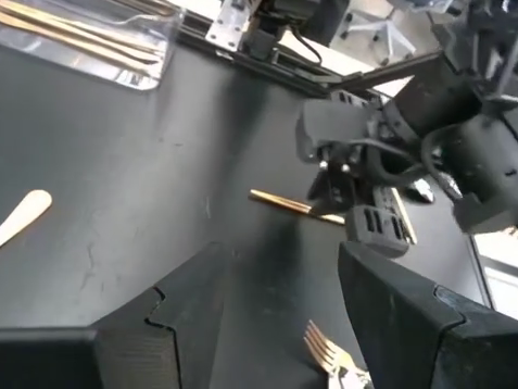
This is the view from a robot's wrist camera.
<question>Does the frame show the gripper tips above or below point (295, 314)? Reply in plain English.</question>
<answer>In the frame, the gripper tips are above point (295, 314).</answer>
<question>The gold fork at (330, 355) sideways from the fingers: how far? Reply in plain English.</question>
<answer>Measured left/right from the fingertips, the gold fork at (330, 355) sits 6.2 cm right.</answer>
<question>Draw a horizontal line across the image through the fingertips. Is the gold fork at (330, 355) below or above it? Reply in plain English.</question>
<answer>In the image, the gold fork at (330, 355) is below the fingertips.</answer>
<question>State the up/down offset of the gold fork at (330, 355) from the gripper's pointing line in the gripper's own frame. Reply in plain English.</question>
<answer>The up/down move of the end effector in its own frame that lines it up with the gold fork at (330, 355) is 19.0 cm down.</answer>
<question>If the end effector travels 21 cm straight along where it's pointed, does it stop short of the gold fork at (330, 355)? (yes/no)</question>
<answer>no</answer>
